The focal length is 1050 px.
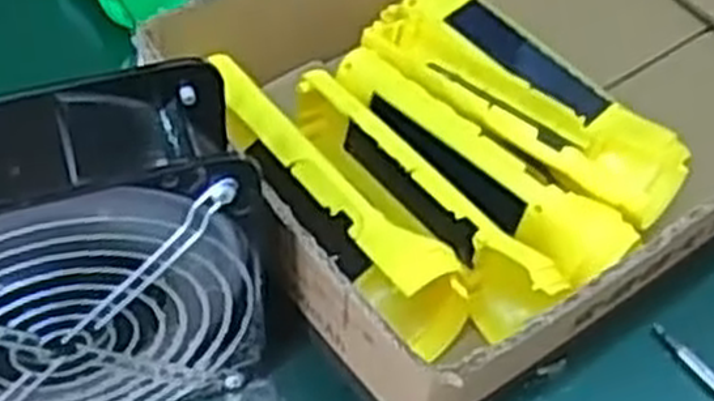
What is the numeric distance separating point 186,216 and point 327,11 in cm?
21.7

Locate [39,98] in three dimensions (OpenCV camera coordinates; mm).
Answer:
(-107, -34, 352)

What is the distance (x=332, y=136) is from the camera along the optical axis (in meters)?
0.53

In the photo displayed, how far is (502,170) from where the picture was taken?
475 mm

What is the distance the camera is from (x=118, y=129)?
0.37 meters

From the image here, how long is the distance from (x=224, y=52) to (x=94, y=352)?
0.18 m

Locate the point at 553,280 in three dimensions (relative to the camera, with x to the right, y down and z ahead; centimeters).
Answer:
(8.0, 3.2, 43.3)

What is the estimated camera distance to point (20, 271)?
1.142 feet

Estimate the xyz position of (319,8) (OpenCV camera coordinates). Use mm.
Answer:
(-19, -98, 534)

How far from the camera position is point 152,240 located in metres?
0.35

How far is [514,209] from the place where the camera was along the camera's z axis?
0.47 meters

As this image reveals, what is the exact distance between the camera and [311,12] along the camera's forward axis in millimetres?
531

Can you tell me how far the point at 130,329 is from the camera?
38.4cm

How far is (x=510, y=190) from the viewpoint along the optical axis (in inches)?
18.48

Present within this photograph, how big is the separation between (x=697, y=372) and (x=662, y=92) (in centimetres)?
22.4
